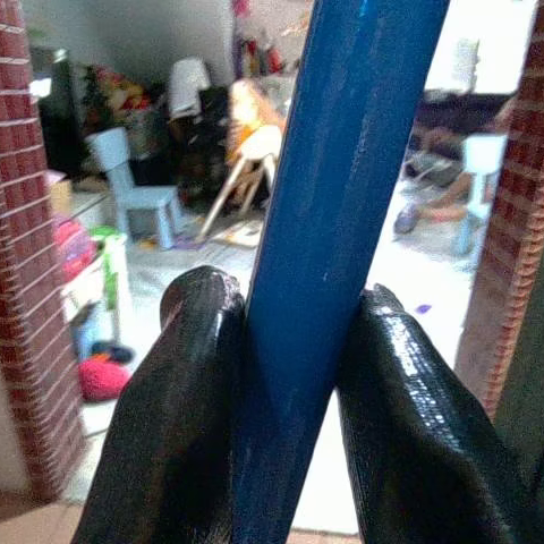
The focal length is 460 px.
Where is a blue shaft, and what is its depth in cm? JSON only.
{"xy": [368, 51], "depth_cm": 6.6}
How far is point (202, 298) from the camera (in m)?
0.079
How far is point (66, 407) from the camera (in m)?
1.060
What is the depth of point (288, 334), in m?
0.080
